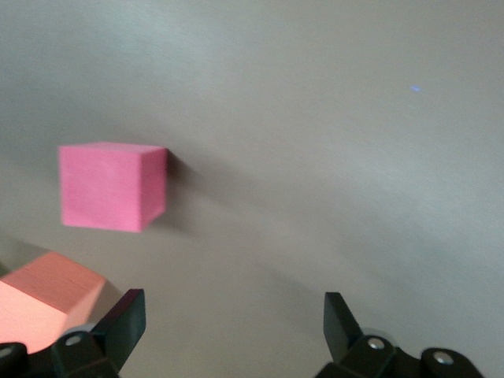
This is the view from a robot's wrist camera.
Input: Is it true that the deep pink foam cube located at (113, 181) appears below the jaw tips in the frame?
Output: Nope
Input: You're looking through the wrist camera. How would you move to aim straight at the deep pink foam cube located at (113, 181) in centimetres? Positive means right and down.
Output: -9.3, -6.5
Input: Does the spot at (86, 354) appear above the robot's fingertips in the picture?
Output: Nope
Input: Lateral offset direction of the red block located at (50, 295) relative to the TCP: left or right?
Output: left
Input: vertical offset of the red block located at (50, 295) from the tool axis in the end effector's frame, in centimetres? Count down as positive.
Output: 3.2
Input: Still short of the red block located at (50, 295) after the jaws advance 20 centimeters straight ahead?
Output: Nope
